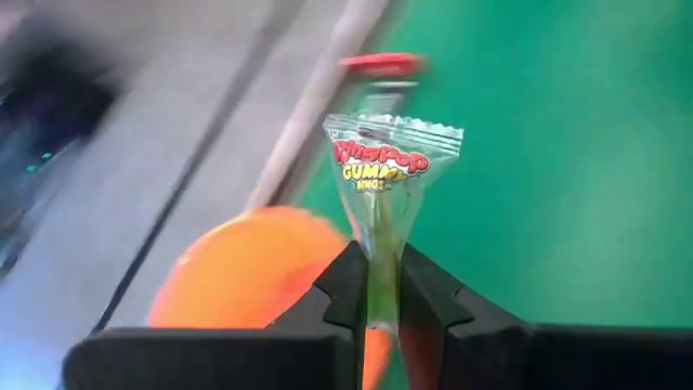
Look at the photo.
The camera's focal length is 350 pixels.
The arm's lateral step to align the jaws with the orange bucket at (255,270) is 9.2 cm to the left.
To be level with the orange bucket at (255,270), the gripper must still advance 16.8 cm.
